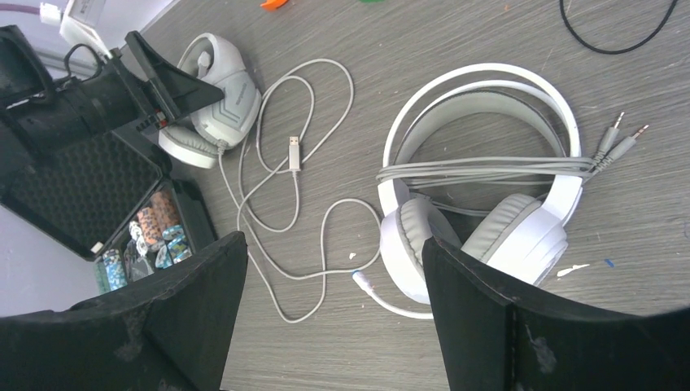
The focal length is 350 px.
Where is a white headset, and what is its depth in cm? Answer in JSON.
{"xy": [211, 57], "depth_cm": 49.1}
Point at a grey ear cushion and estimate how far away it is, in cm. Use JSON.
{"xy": [518, 205], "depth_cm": 27.1}
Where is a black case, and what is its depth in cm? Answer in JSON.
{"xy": [80, 195], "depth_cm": 65.5}
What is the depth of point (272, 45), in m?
0.52
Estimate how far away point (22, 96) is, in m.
0.34
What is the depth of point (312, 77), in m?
0.48
